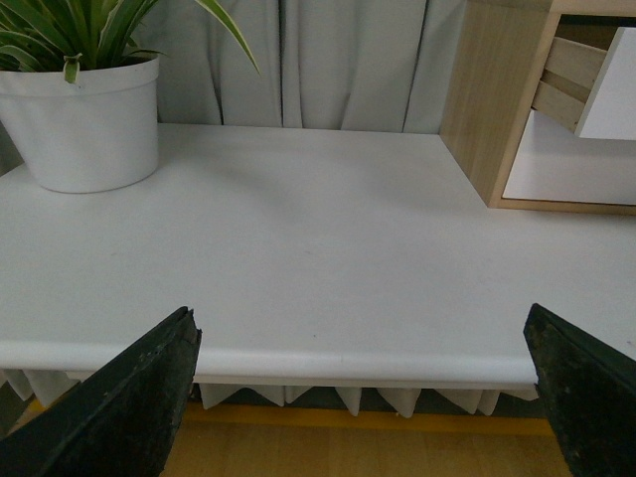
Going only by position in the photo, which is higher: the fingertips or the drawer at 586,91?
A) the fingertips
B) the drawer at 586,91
B) the drawer at 586,91
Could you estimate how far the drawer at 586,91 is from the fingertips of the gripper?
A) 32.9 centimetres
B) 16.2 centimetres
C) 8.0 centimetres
A) 32.9 centimetres
